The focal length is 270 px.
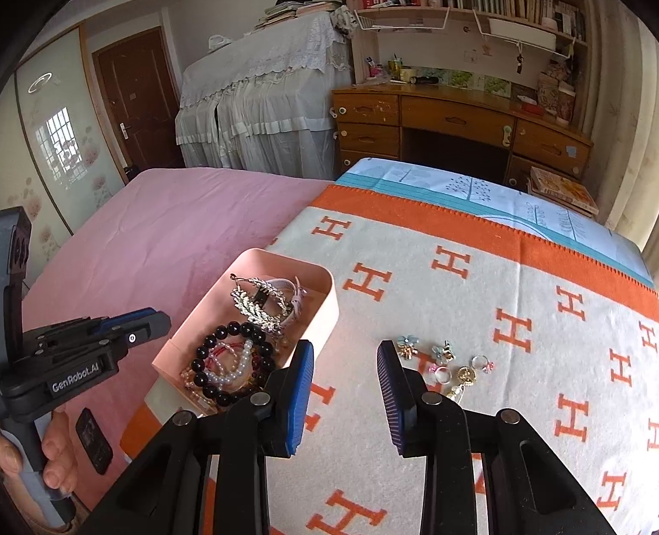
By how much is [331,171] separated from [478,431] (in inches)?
61.83

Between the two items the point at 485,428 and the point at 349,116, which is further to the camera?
the point at 349,116

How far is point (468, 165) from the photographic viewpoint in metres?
0.999

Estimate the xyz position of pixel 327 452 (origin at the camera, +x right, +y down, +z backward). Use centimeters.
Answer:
(-0.4, 15.1, -17.7)

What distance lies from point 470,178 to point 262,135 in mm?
1298

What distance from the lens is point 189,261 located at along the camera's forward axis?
0.603 meters

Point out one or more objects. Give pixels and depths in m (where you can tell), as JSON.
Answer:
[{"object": "dark phone", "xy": [94, 440]}, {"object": "covered piano", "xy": [264, 97], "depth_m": 1.200}, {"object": "black bead bracelet", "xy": [230, 333]}, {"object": "pink tray", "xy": [328, 290]}, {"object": "wooden desk", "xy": [457, 114], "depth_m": 0.848}]

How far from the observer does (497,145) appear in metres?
0.824

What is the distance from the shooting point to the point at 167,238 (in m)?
0.713

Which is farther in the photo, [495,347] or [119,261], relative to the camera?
[119,261]

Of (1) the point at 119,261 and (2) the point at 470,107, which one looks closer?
(1) the point at 119,261

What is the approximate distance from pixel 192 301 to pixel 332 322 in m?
0.386

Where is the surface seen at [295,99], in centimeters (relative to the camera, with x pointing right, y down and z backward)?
(-17.8, -84.1, -111.1)

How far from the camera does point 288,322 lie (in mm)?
257

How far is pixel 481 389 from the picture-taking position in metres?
0.188

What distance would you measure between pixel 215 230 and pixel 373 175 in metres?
0.450

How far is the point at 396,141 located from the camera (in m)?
1.102

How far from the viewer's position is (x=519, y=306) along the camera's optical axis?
0.237 m
